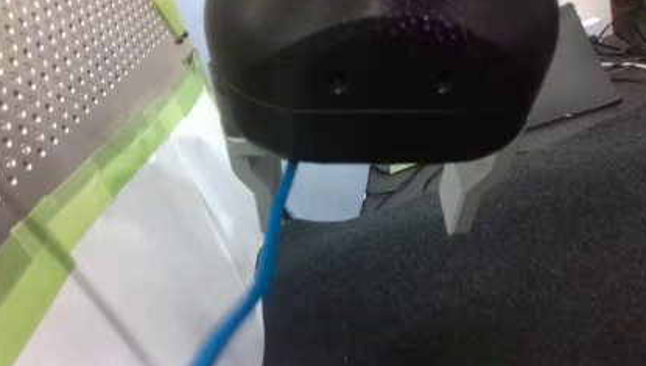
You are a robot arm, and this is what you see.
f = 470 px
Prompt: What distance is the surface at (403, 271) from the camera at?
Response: 26.5in

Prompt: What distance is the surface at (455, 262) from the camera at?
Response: 25.9in

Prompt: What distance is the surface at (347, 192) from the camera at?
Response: 43.9in

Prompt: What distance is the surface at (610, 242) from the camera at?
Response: 23.9in

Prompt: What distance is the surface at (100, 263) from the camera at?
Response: 14.9in

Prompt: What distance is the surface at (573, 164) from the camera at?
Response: 28.3in

